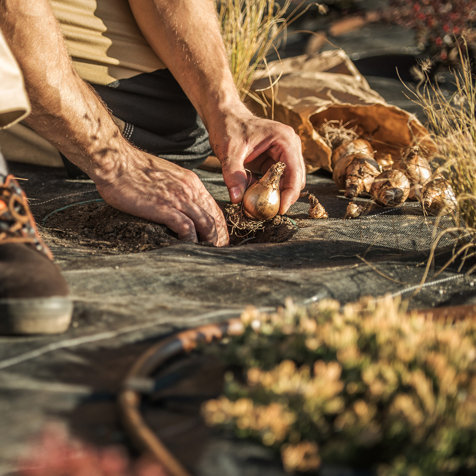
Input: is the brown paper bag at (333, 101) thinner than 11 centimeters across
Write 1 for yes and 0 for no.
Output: 0
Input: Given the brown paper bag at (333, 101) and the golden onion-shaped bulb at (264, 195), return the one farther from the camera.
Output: the brown paper bag
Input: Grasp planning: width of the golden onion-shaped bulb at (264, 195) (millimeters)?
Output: approximately 42 millimeters
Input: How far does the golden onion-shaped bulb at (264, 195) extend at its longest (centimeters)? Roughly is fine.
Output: approximately 8 centimeters
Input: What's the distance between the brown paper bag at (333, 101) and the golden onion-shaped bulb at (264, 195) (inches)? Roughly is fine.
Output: approximately 12 inches
